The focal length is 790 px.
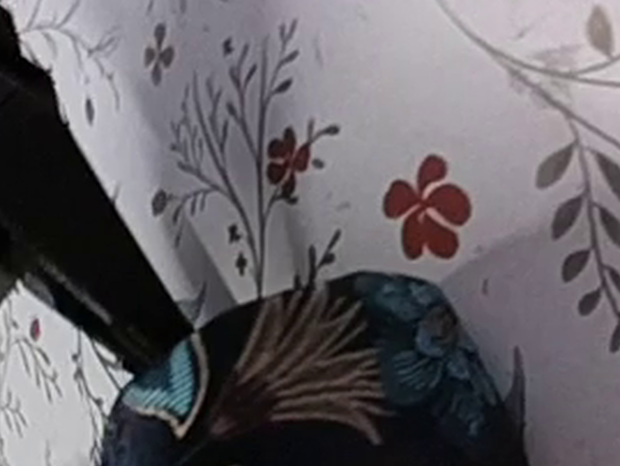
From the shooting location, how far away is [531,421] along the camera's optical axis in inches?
4.19

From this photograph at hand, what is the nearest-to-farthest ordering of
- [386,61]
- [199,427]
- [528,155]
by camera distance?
[199,427] < [528,155] < [386,61]

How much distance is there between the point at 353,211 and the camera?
0.134 metres

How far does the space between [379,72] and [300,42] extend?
2.2 centimetres

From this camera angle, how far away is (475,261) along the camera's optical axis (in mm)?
114

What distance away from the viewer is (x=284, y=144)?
0.148 meters

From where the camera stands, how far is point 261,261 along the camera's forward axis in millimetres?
155

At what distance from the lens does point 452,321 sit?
4.11 inches

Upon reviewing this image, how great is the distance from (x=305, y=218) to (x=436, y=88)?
38mm

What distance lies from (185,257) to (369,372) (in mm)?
94

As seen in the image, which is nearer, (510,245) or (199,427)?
(199,427)

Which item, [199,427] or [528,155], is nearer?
[199,427]

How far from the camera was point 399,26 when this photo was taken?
4.88 inches

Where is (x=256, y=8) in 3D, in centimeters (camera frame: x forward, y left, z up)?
(15.4, 1.1, 4.5)

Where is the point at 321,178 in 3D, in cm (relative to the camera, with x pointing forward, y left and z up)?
(14.0, -0.2, 1.0)

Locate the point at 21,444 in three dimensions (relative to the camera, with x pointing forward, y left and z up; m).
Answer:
(0.276, 0.108, -0.080)

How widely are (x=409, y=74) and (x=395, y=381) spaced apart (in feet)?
0.178

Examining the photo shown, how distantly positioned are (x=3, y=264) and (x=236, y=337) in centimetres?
9.0

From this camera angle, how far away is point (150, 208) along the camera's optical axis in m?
0.190

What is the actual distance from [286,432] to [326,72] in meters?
0.074

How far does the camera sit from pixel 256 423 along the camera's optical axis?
85 millimetres

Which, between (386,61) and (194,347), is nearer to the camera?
(194,347)

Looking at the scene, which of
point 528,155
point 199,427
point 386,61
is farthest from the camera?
point 386,61
